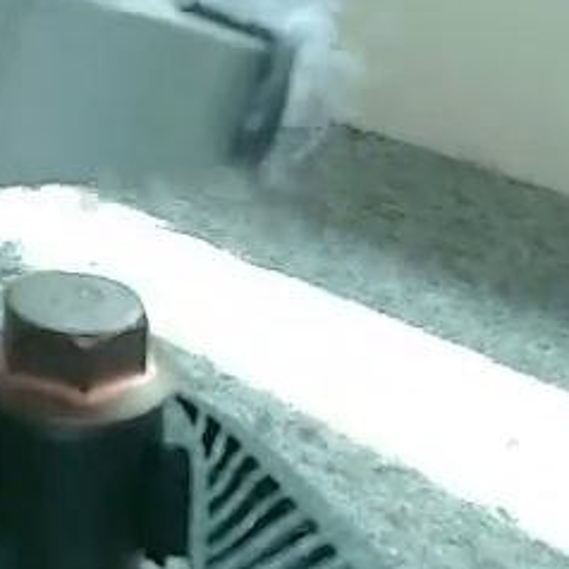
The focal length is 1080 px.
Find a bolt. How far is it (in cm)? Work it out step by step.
Pixel: (75, 328)
Opposite edges: (3, 332), (147, 332)
Apparent size = 147 - 3 = 144 px
Actual size ~ 1.5 cm
Depth = focal length * actual size / apparent size = 1080 * 1.5 / 144 = 11.2 cm
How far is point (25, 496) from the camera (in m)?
0.112
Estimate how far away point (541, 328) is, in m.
0.379
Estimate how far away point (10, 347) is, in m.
0.115
